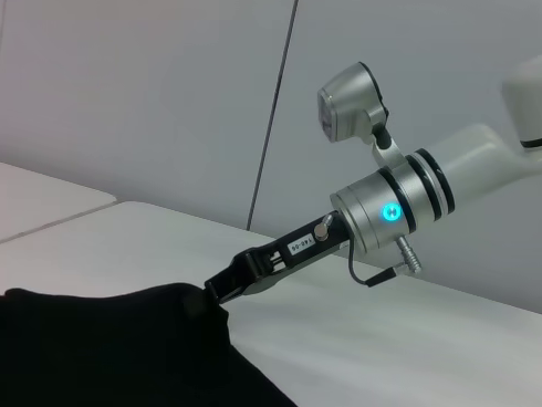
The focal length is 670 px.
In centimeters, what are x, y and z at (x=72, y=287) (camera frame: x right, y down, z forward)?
(-16.7, 7.1, 57.2)

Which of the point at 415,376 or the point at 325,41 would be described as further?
the point at 325,41

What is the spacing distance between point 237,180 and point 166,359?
43.5 centimetres

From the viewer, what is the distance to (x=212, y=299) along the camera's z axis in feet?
1.768

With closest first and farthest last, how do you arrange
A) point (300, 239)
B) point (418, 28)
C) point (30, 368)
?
point (30, 368), point (300, 239), point (418, 28)

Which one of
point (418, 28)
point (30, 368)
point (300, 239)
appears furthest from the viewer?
point (418, 28)

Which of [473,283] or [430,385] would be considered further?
[473,283]

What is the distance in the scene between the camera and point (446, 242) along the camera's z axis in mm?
824

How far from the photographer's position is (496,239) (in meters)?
0.811

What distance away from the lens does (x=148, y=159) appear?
2.917ft

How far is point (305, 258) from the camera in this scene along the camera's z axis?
516mm

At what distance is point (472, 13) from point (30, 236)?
539 mm

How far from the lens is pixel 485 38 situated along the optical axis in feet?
2.551

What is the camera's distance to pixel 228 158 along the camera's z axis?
86.5 cm

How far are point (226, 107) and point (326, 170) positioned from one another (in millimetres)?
150

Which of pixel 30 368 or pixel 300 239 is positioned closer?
pixel 30 368

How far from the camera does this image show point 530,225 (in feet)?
2.628

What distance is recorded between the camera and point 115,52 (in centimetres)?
87.0

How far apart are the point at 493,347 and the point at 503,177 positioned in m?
0.204

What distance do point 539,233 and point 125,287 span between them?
0.493 meters

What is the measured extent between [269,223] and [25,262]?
1.120 ft

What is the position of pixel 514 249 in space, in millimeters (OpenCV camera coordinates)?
(293, 55, 808)

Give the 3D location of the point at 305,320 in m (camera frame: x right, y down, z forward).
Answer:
(0.031, 0.105, 0.604)
